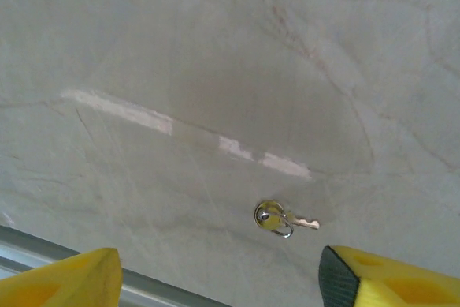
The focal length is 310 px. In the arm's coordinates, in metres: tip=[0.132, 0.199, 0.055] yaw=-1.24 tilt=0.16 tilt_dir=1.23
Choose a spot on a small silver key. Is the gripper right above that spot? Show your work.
Small silver key: at (283, 219)
Spot straight below the gripper: (233, 185)
Offset right in the image ~ 0.023 m
Offset up in the image ~ -0.015 m
Image right, in the arm's axes = (cos(yaw), sin(yaw)) = (cos(-1.24), sin(-1.24)) = (0.325, -0.946)
Image up, in the arm's axes = (-sin(yaw), cos(yaw)) = (0.946, 0.325)
Move = offset right * image right + offset up * image up = 0.023 * (0.325, -0.946) + (-0.015) * (0.946, 0.325) = (-0.007, -0.027) m
Target = tip + move = (0.132, 0.199) + (-0.007, -0.027) = (0.125, 0.172) m
Length of the move = sqrt((-0.007)**2 + (-0.027)**2) = 0.028 m
Lined up (within 0.02 m)? 0.028 >= 0.02, so no
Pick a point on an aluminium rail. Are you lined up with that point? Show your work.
Aluminium rail: at (165, 303)
Spot straight below the gripper: (233, 185)
Offset right in the image ~ -0.037 m
Offset up in the image ~ -0.075 m
Image right, in the arm's axes = (cos(yaw), sin(yaw)) = (cos(-1.24), sin(-1.24)) = (0.325, -0.946)
Image up, in the arm's axes = (-sin(yaw), cos(yaw)) = (0.946, 0.325)
Move = offset right * image right + offset up * image up = -0.037 * (0.325, -0.946) + (-0.075) * (0.946, 0.325) = (-0.083, 0.011) m
Target = tip + move = (0.132, 0.199) + (-0.083, 0.011) = (0.049, 0.210) m
Length of the move = sqrt((-0.083)**2 + 0.011**2) = 0.084 m
Lined up (within 0.02 m)? 0.084 >= 0.02, so no
